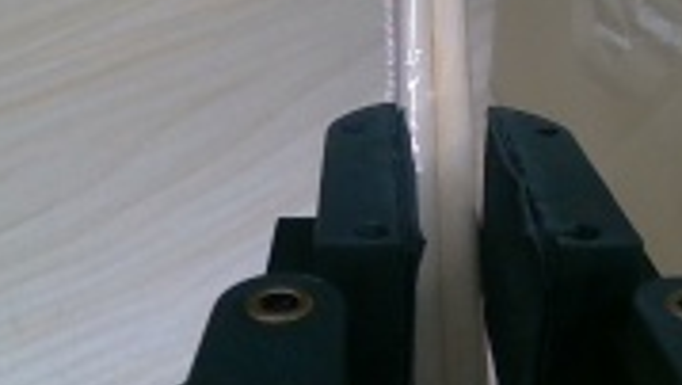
The distance between the lens and pixel column 85, row 150 is 11 in.
Depth-wise, of pixel column 481, row 207 and pixel column 577, row 325, the nearer is pixel column 577, row 325.
Measured from the camera, pixel column 672, row 192 sits behind pixel column 459, row 89 by 3 in.
Straight-line distance, pixel column 577, row 325 to pixel column 672, row 192: 5 in.
The camera sees pixel column 253, row 181 at a depth of 11 in.
